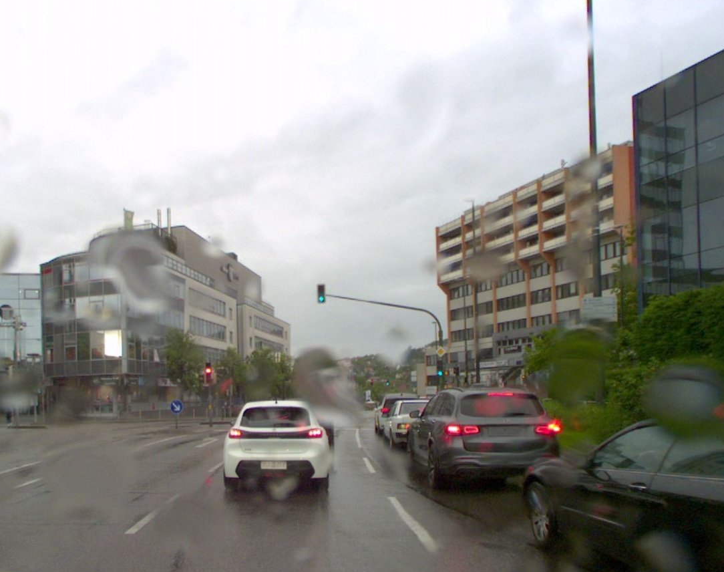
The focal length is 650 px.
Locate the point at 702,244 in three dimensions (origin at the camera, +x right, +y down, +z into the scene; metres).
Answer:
(14.07, -1.39, 33.27)

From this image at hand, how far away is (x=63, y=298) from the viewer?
61661 millimetres

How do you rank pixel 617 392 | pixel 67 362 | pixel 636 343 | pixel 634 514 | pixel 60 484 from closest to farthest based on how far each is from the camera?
pixel 634 514 → pixel 60 484 → pixel 617 392 → pixel 636 343 → pixel 67 362

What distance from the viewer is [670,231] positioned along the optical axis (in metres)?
34.6

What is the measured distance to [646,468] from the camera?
5296mm

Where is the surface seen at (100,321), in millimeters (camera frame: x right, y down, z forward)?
(-25970, 3054, 60535)

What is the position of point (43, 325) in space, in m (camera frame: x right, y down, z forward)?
(-33.59, 3.53, 63.04)

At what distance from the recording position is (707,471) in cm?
475

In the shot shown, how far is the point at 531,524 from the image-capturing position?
7073 millimetres

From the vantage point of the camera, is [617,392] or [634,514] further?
[617,392]

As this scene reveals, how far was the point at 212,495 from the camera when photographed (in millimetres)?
9248

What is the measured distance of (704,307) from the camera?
1918 centimetres

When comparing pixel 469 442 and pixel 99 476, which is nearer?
pixel 469 442

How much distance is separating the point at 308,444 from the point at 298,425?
12.3 inches

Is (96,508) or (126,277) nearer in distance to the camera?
(96,508)

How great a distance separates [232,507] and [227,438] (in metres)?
1.07

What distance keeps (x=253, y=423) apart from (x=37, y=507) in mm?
3480

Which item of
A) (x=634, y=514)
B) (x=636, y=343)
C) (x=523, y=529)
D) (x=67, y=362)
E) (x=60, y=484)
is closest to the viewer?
(x=634, y=514)

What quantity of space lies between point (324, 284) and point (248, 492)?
24.6 metres

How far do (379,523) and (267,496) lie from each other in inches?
95.1

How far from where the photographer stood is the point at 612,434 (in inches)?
236

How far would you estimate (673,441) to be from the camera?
5220 mm

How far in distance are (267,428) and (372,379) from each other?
5376 cm
